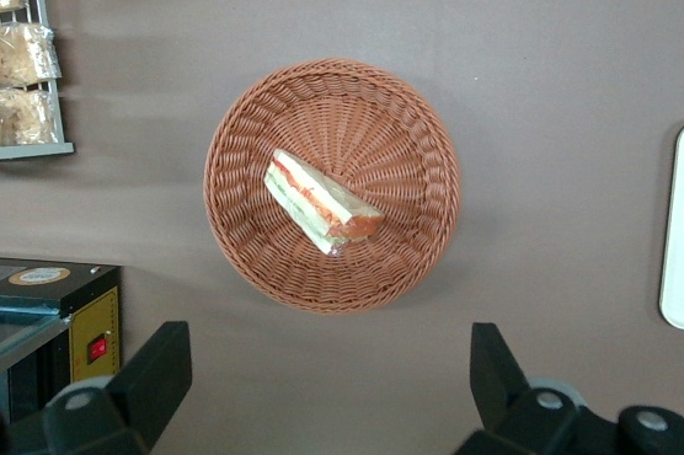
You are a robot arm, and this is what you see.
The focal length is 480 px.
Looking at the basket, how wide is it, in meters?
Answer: The real width of the basket is roughly 0.290 m.
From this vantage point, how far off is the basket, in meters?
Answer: The estimated depth of the basket from the camera is 0.568 m.
